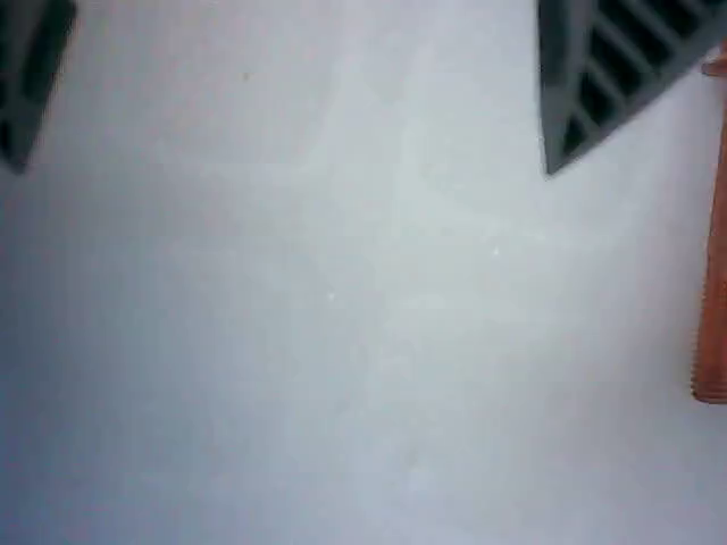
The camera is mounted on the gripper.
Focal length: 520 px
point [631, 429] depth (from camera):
23.5 centimetres
